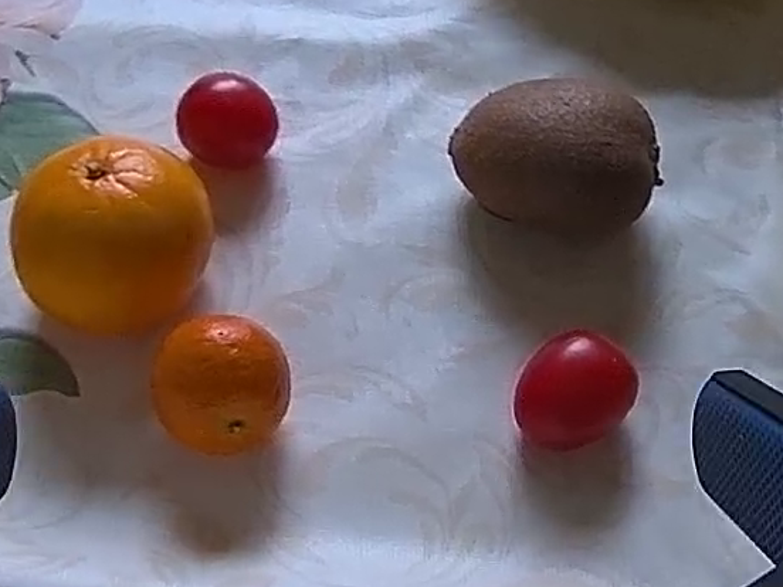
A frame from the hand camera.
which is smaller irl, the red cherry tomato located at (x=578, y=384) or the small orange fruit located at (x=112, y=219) red cherry tomato
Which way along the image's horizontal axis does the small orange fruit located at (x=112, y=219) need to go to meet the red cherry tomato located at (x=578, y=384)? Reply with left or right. right
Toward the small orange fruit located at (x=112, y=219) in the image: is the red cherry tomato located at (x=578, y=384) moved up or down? up
